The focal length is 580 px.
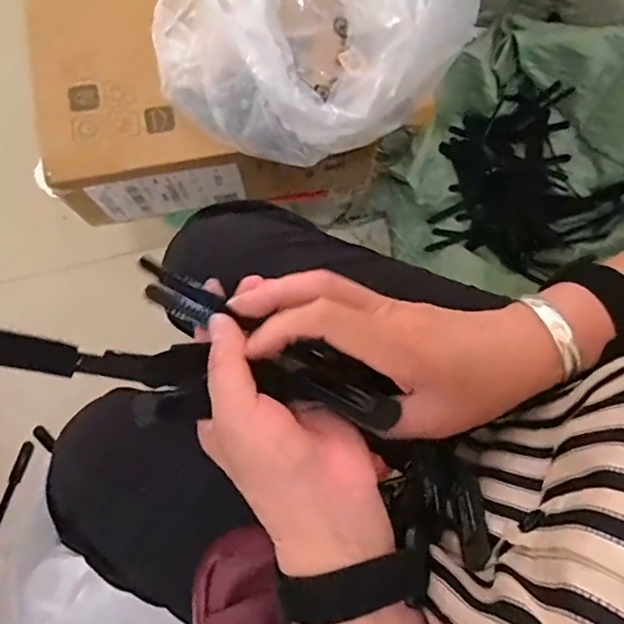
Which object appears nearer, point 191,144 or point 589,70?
point 191,144

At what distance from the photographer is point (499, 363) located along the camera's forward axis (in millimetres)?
283

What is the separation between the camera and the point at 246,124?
524mm

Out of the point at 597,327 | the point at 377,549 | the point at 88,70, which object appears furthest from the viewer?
the point at 88,70

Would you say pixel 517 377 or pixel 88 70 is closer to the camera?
pixel 517 377

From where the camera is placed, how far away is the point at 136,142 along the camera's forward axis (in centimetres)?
53.7

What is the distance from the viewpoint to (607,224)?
76.9cm

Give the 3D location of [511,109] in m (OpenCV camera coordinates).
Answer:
(0.286, -0.291, 0.807)

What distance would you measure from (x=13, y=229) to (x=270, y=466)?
109.4 cm

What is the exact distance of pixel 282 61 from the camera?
462 millimetres

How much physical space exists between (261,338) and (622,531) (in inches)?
6.84

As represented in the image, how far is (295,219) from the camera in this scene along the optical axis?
1.493 feet

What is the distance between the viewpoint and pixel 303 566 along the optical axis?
0.262 m

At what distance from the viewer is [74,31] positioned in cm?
54.8

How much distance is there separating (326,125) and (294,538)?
1.139ft

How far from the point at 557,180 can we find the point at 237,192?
456 millimetres

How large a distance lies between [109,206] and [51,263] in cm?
68.1

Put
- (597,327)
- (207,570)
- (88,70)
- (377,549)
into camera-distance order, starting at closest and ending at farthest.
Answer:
(377,549)
(597,327)
(207,570)
(88,70)

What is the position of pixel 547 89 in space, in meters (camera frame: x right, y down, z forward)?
(0.323, -0.307, 0.772)

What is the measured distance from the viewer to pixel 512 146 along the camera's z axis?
32.04 inches

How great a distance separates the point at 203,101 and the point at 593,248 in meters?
0.555

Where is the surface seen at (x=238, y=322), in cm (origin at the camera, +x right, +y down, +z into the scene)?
(-3.9, 0.5, 30.8)

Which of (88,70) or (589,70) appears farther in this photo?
(589,70)
